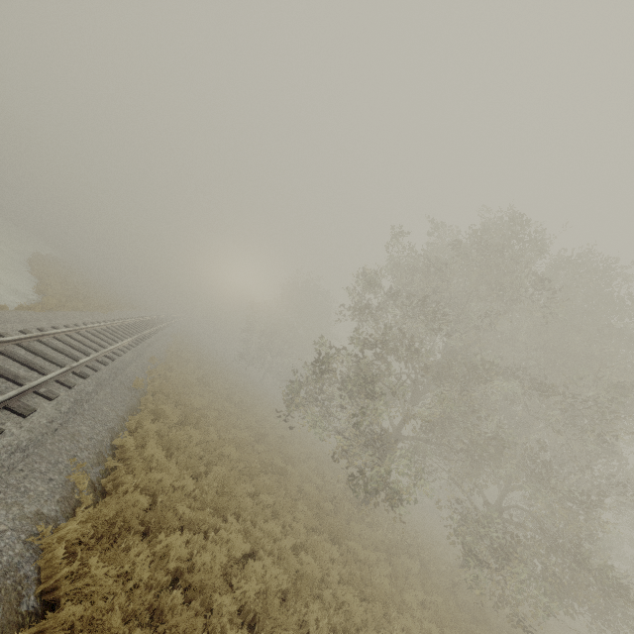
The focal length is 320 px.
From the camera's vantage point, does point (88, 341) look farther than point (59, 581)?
Yes

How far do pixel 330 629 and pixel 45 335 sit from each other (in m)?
11.8

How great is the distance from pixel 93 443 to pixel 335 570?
279 inches

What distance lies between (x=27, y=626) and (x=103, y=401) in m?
6.56

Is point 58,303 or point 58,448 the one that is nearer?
point 58,448

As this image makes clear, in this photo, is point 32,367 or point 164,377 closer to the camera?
point 32,367

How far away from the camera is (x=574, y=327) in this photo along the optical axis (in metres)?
15.7

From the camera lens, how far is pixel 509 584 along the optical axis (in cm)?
1159

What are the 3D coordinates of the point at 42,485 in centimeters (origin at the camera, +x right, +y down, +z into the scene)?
(-443, 272, 511)

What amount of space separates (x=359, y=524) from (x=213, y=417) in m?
8.35

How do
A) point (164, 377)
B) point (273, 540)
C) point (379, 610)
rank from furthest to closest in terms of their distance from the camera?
point (164, 377) > point (273, 540) > point (379, 610)

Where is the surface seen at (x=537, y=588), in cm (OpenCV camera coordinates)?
(800, 987, 1151)

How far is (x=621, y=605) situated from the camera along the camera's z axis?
13.2 m

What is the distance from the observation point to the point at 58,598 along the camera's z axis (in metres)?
4.16

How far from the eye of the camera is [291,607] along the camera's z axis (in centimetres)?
638

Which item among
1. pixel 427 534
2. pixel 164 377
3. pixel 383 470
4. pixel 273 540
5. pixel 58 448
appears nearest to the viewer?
pixel 58 448

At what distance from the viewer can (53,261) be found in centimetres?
3334

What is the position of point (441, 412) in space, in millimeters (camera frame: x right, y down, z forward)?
(6122, 4707, 15609)

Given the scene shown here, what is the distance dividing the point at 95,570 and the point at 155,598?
4.24 feet

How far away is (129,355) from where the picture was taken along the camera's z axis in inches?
611

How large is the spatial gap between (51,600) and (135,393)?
27.5 ft

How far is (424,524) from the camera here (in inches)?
878

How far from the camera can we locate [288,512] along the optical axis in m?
10.2
